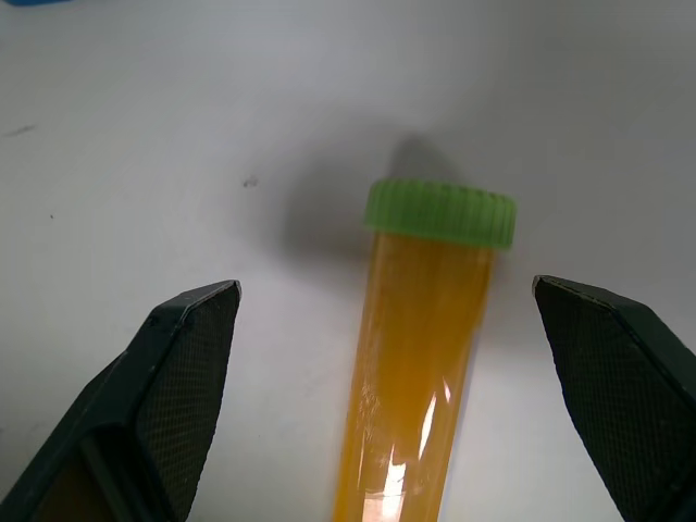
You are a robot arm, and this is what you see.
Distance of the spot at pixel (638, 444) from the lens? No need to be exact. 6 cm.
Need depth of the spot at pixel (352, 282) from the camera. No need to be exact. 13 cm.
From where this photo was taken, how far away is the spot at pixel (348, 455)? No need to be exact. 13 cm.
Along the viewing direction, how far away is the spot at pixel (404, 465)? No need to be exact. 12 cm.
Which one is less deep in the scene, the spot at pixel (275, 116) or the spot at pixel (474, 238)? The spot at pixel (474, 238).
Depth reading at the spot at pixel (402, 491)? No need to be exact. 12 cm.
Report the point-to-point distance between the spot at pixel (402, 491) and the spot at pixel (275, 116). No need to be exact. 12 cm.
